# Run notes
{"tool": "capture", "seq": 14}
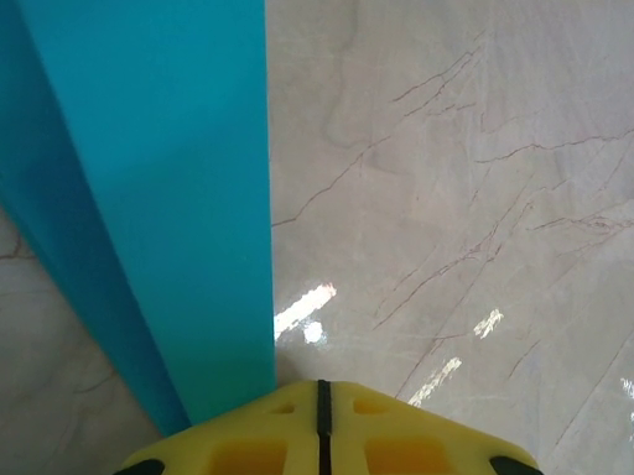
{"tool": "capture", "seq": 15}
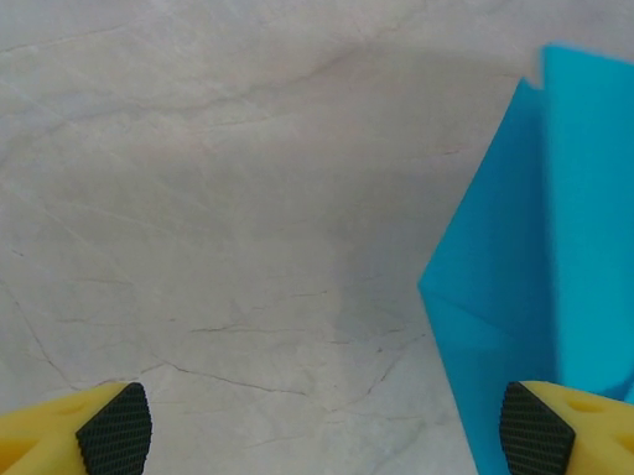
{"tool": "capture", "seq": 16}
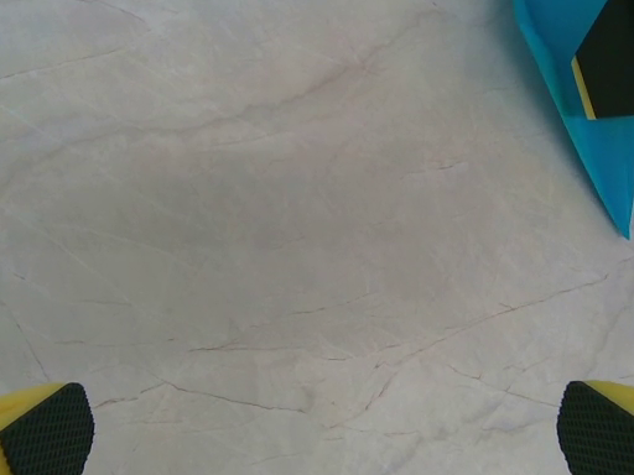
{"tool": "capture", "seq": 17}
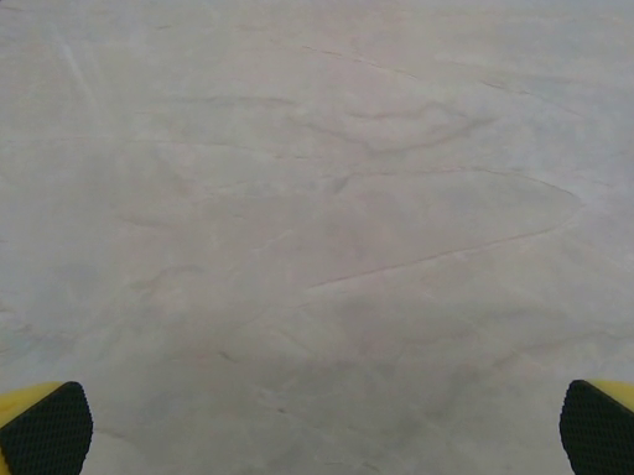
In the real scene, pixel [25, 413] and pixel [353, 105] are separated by 0.21 m, point to point.
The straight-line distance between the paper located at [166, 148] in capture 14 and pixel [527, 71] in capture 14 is 0.11 m.
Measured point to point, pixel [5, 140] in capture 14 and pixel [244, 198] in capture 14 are 0.03 m apart.
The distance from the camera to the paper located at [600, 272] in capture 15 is 0.13 m.
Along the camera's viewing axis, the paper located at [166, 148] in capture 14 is 0.07 m out.
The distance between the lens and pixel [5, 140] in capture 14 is 0.06 m.
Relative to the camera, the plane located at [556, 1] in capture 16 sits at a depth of 0.27 m.
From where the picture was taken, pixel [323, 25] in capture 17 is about 0.29 m away.
